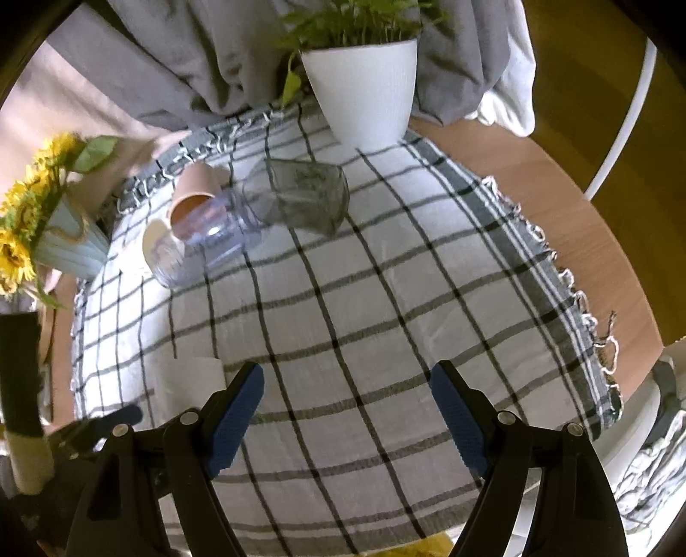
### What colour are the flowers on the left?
The flowers are yellow.

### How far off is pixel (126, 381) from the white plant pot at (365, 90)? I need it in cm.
about 45.1 cm

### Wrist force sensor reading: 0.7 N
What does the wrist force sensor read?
0.7 N

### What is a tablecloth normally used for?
It is used to cover and protect a table.

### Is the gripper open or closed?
The gripper is open.

